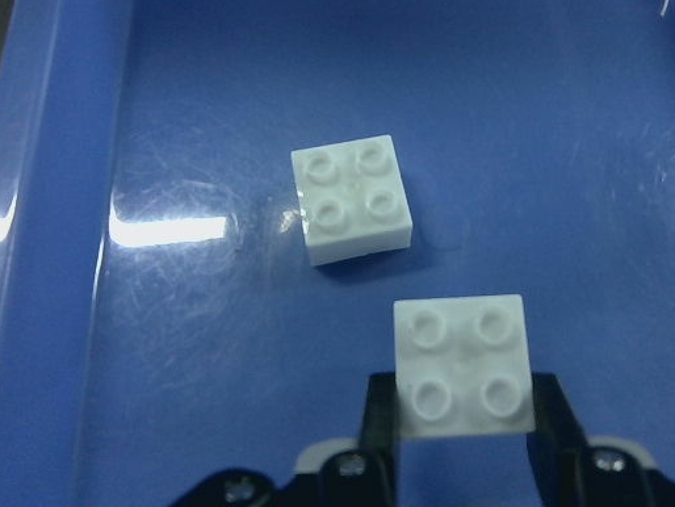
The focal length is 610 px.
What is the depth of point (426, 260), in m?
0.198
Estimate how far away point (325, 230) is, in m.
0.180
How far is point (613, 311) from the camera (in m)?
0.195
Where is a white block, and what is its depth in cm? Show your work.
Location: (462, 374)
Edge pixels: (459, 299), (466, 434)
Size in pixels = √((466 - 459)² + (434 - 299)²) = 135 px
Real size ≈ 3.1 cm
Depth = focal length × real size / size in pixels = 610 × 3.1 / 135 = 14.0 cm
